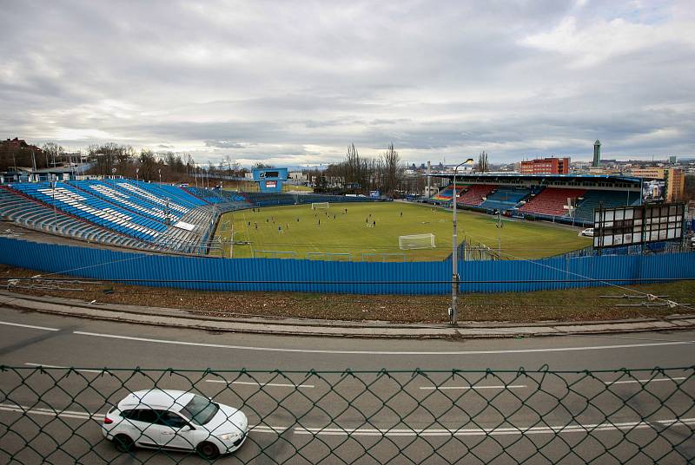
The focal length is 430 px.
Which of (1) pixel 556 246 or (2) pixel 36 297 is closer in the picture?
(2) pixel 36 297

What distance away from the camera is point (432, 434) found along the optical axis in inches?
353

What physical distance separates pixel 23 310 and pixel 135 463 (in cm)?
1296

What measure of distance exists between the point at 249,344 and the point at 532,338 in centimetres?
980

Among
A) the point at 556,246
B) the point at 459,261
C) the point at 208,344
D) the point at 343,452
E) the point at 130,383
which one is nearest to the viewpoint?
the point at 343,452

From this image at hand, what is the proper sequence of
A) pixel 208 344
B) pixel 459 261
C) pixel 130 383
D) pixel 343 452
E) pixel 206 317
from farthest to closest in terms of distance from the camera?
pixel 459 261 > pixel 206 317 > pixel 208 344 > pixel 130 383 > pixel 343 452

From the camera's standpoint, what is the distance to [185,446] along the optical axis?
8.15 m

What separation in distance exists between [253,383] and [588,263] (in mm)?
19861

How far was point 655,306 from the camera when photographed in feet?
63.7

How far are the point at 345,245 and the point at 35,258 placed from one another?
88.4ft

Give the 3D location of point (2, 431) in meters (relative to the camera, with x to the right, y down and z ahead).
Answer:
(-6.74, 3.89, 8.48)

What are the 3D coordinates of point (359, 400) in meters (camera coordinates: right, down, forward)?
(0.28, 4.06, 10.50)

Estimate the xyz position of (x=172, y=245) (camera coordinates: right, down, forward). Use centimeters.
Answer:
(-1539, 111, 3822)

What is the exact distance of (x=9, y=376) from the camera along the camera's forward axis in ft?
36.0

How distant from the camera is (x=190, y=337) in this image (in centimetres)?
1495

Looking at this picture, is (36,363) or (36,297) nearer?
(36,363)

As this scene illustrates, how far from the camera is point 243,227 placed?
5994 cm

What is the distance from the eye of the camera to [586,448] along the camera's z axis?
8.22 meters

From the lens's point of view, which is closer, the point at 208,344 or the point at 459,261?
the point at 208,344

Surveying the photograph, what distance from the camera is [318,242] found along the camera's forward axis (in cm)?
4688

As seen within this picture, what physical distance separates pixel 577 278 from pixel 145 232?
3767 centimetres

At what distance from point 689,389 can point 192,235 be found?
47.6 m

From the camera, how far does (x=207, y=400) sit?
8555 mm
